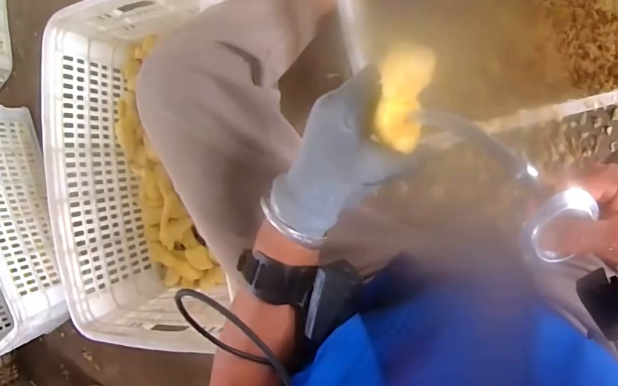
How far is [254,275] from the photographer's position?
363 mm

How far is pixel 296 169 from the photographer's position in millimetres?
339

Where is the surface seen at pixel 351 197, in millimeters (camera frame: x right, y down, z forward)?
(30, 3, 320)

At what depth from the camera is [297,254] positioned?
14.15 inches

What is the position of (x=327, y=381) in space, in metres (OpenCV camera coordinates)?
(0.005, 0.133, 0.309)

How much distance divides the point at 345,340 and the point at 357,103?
0.168 metres

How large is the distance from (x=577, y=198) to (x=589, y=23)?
55.1cm

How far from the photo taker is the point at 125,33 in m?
0.742

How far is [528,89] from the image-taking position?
67.9 cm

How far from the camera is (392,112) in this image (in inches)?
12.23

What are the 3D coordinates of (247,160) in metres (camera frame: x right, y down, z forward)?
(-0.060, -0.029, 0.435)

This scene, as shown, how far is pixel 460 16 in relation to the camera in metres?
0.699

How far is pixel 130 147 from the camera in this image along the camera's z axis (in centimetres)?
86.9

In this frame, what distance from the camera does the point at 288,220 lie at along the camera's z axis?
345 millimetres
